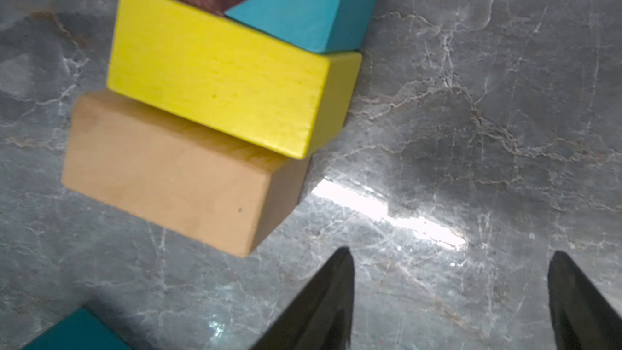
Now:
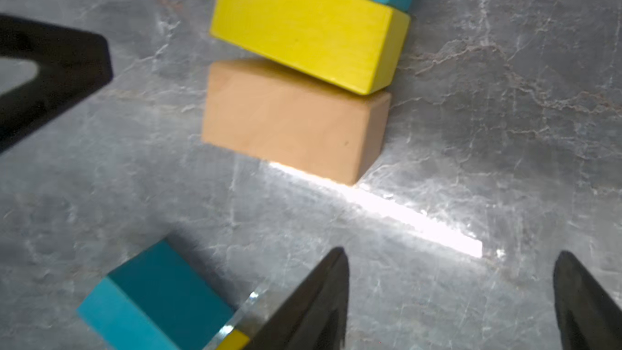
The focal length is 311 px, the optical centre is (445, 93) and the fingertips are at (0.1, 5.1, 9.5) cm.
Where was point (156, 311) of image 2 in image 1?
out of view
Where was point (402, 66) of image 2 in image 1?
[354, 110]
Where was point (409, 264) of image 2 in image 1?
[368, 327]
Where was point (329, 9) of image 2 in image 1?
[252, 60]
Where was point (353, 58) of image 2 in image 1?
[284, 117]
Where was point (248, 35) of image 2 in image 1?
[154, 89]
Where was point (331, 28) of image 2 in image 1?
[255, 82]
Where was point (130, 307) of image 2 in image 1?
out of view
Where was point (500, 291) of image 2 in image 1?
out of view
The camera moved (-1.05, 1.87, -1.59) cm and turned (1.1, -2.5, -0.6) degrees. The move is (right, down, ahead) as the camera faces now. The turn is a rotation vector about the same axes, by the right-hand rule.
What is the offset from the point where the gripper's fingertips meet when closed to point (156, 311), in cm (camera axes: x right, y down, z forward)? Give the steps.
In image 1: out of view, so can't triangulate
Depth ~ 13.6 cm
Right of the camera ~ -12.7 cm
Down from the camera ~ 8.9 cm
Offset = (right, down, depth) - fingertips = (-12.7, 8.9, 13.6) - (0.1, 5.1, 9.5) = (-12.8, 3.8, 4.1) cm
Between the fingers? no
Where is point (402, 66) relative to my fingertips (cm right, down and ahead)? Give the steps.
In image 1: (354, 110)
Lens distortion: small
With the camera's turn undone = (354, 110) rotated by (-1.1, 2.5, 0.6) degrees = (368, 115)
Parallax in y = 115 - 66 = 49 px
Pixels from centre = 115 - 93 = 22 px
Depth = (focal length * move down - pixels from centre * move ahead) / parallax = (311 * 1.87 - 22 * (-1.59)) / 49 = (581.57 - (-34.98)) / 49 = 616.55 / 49 = 12.6 cm
Right of the camera = (x - centre x) * depth / focal length = (402 - 445) * 12.6 / 311 = -1.7 cm
Down from the camera = (y - centre y) * depth / focal length = (66 - 93) * 12.6 / 311 = -1.1 cm
Offset = (right, down, depth) - fingertips = (-1.7, -1.1, 12.6) - (0.1, 5.1, 9.5) = (-1.8, -6.2, 3.1) cm
Between the fingers? no
